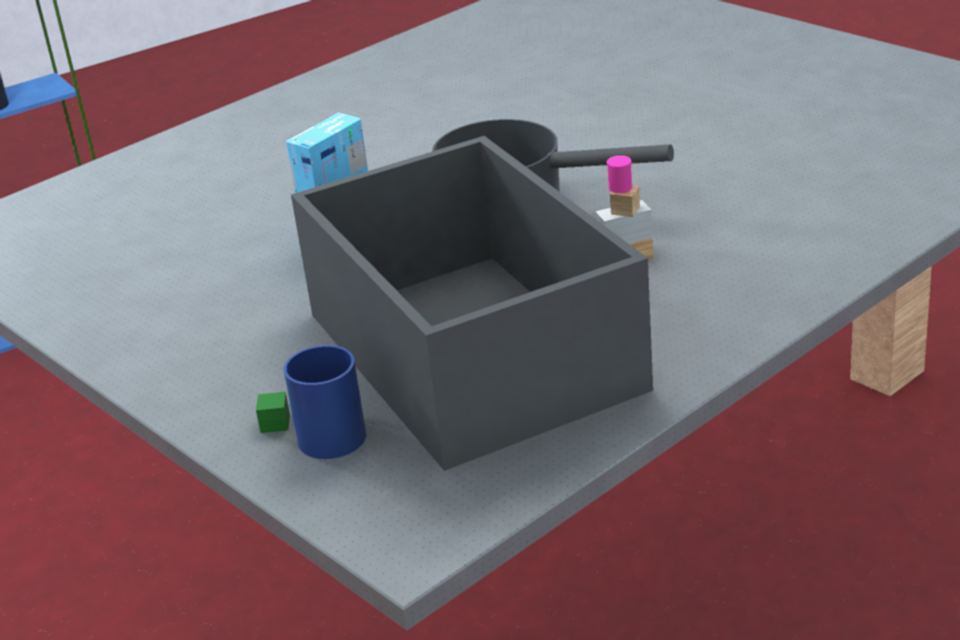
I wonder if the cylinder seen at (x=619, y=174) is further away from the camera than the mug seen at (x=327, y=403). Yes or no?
yes
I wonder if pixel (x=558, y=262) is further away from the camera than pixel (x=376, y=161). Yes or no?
no
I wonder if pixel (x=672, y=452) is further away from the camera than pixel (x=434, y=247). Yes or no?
yes
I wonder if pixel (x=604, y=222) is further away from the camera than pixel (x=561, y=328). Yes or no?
yes
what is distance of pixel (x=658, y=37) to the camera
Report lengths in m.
2.57
